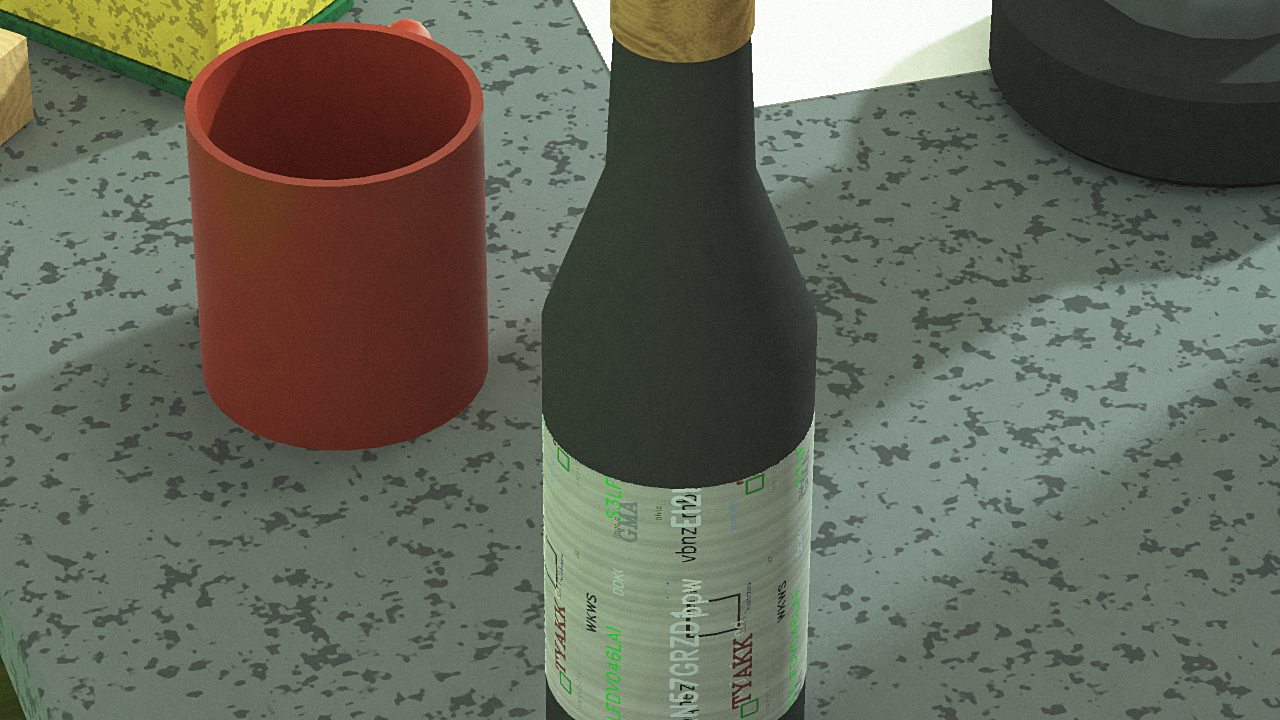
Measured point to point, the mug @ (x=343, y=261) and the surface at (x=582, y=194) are 5.7 inches apart.
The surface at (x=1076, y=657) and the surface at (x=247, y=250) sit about 9.1 inches from each other.
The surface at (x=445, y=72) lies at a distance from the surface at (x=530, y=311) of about 3.2 inches.
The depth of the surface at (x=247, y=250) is 44.2 inches.
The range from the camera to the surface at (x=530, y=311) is 47.3 inches.
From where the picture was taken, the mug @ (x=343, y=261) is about 44.0 inches away.
